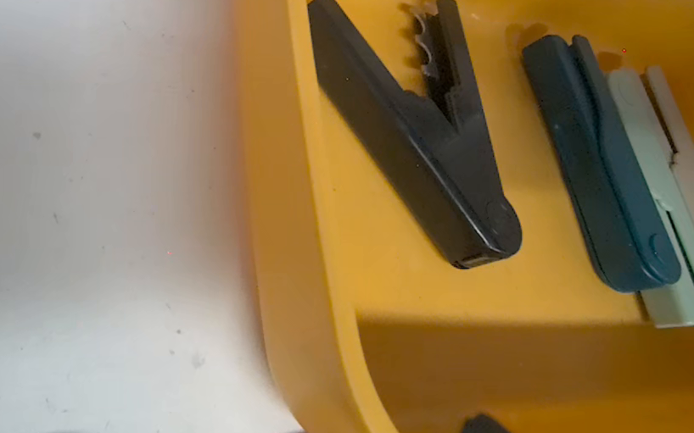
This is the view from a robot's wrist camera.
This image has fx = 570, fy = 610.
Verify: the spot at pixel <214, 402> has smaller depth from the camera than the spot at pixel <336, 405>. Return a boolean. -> false
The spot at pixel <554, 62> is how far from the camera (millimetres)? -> approximately 382 mm
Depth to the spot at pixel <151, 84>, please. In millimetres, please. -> approximately 231 mm
